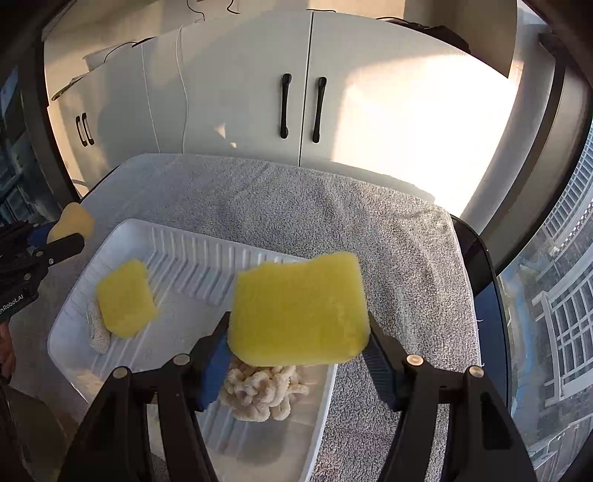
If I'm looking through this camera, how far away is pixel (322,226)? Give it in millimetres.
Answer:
274
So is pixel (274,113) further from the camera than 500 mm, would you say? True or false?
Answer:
false
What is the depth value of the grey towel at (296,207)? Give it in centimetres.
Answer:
29.3
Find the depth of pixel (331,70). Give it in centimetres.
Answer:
28.1
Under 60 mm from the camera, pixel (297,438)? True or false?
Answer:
false
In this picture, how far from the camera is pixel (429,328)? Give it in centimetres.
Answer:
19.5
